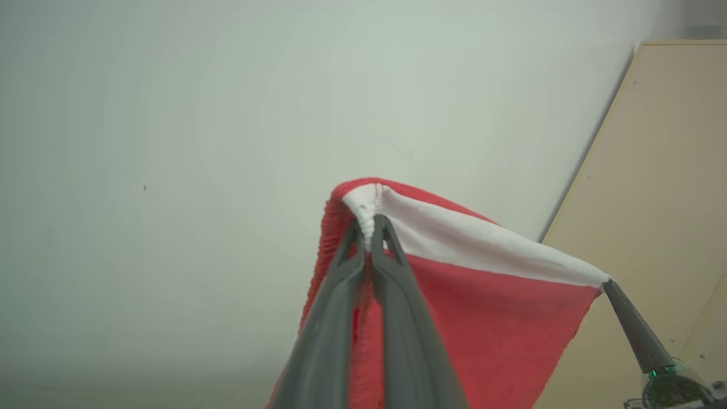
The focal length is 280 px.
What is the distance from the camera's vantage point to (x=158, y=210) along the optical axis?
1.418ft

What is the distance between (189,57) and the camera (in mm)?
357

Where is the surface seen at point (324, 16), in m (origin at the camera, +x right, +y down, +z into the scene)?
(-0.060, -0.300, 0.401)

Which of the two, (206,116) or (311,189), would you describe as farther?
(311,189)

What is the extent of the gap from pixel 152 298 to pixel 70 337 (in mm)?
122

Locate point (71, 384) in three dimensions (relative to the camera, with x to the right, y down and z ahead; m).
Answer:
(-0.478, 0.275, 0.412)

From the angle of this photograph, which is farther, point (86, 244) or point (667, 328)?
point (667, 328)

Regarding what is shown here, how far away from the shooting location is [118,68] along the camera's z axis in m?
0.330

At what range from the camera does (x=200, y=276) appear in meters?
0.497

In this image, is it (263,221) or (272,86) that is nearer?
(272,86)

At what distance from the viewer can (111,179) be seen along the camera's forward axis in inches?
15.18

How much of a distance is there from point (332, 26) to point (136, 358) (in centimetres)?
65.1

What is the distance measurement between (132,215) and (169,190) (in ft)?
0.210

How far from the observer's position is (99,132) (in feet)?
1.183

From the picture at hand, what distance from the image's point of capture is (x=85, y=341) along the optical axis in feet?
1.352

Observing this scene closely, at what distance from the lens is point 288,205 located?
51.6cm

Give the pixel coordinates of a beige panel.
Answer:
(653, 171)

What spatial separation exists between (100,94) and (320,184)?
327 mm
